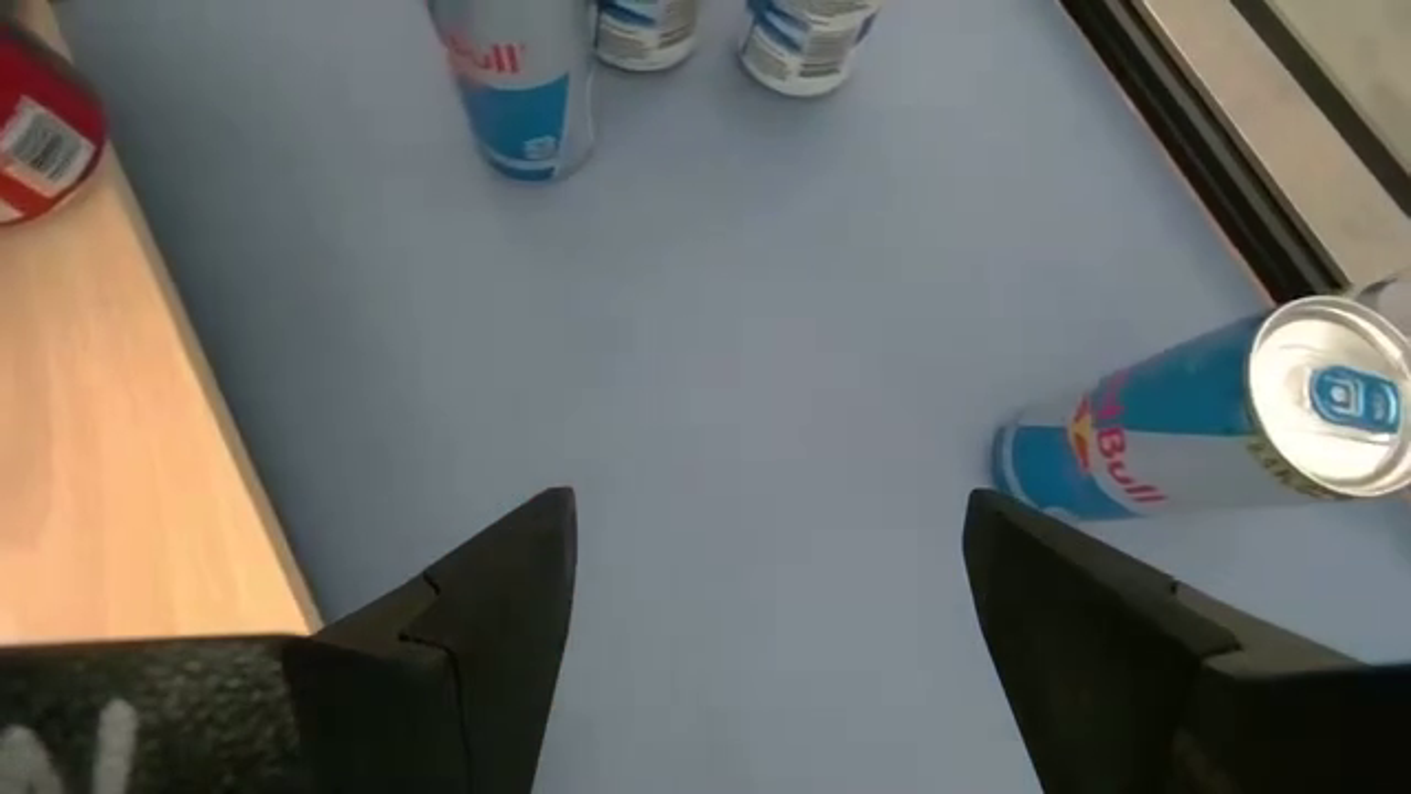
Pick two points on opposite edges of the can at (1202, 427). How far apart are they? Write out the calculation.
Physical size: about 4.9 cm
Opposite edges: (1195, 338), (1209, 507)
Size in pixels = sqrt((1209 - 1195)^2 + (507 - 338)^2) = 170 px
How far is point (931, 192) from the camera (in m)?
0.330
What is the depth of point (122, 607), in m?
0.214
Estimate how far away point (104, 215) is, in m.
0.238
